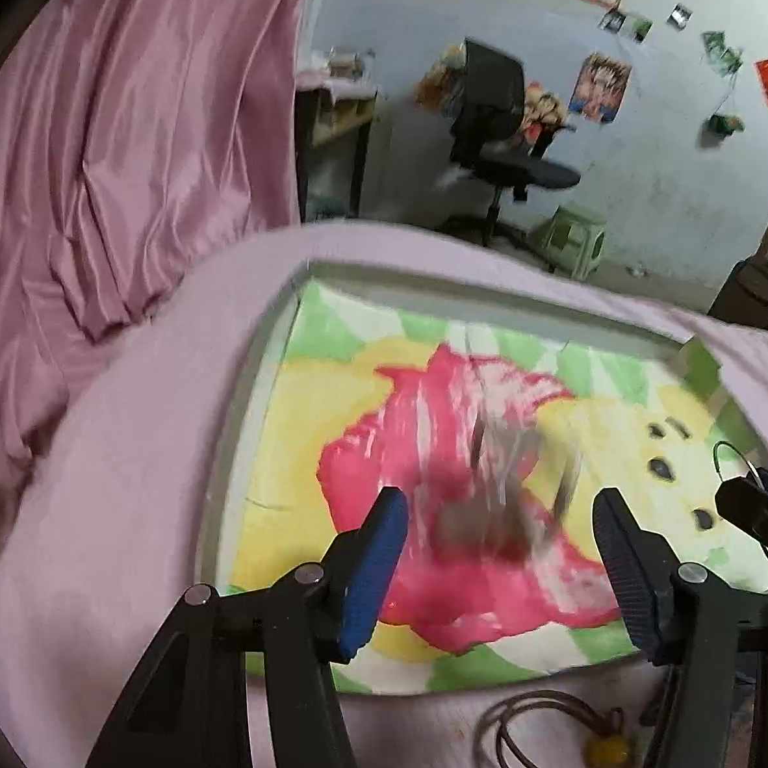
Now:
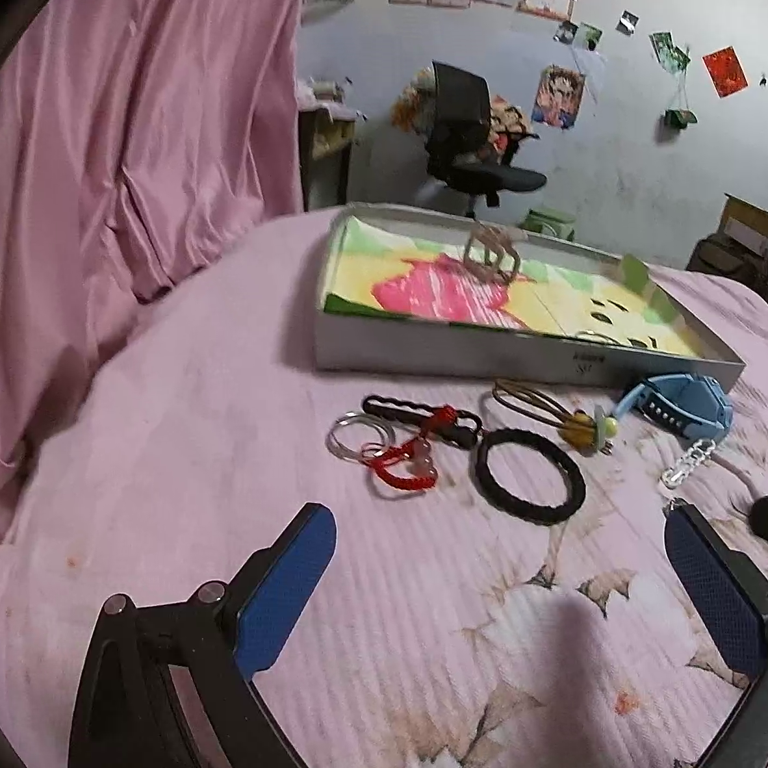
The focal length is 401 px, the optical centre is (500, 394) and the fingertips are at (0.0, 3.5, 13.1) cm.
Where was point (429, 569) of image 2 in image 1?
out of view
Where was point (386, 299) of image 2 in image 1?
[340, 491]
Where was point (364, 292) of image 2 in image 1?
[303, 474]
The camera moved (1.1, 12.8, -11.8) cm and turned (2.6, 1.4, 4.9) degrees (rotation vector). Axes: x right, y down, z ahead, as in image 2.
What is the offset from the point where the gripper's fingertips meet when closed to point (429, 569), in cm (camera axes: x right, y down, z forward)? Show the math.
Same point in image 1: out of view, so can't triangulate
Depth by eye ≈ 11.9 cm
Right of the camera ≈ -2.3 cm
Down from the camera ≈ 5.6 cm
From the fingertips = (right, down, depth) - fingertips = (-2.3, 5.6, 11.9) - (0.0, 3.5, 13.1) = (-2.3, 2.1, -1.2) cm
If I closed now, would that point be between the fingertips? no
